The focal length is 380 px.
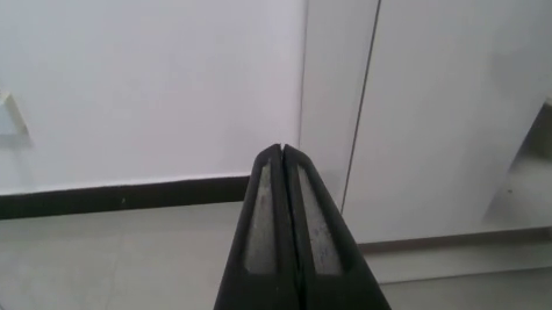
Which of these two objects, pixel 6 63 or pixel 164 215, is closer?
pixel 6 63

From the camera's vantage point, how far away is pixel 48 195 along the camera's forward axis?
2.254 feet

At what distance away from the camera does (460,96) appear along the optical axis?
0.439m

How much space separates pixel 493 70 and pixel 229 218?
504 millimetres

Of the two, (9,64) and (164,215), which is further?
(164,215)

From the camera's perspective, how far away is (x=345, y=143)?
45.9cm

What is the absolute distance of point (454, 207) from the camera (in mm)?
561

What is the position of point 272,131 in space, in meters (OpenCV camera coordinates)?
(-0.009, -0.042, 0.701)

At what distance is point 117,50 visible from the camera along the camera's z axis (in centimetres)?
57.6

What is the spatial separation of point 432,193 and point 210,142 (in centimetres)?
37.7

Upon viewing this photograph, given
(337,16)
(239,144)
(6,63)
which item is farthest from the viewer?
(239,144)

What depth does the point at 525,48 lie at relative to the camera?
0.416 meters

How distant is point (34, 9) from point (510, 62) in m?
0.612

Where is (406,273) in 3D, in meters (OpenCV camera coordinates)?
(0.227, 0.209, 0.674)

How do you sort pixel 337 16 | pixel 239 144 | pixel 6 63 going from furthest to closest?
pixel 239 144 → pixel 6 63 → pixel 337 16

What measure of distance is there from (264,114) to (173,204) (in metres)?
0.257

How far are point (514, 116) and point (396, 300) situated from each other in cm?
35.0

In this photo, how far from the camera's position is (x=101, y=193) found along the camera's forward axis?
0.702m

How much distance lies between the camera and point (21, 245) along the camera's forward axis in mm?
676

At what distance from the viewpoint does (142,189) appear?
713 millimetres

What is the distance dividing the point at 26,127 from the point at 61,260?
0.247m

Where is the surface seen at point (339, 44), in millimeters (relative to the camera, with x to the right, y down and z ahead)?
(63, -111, 395)
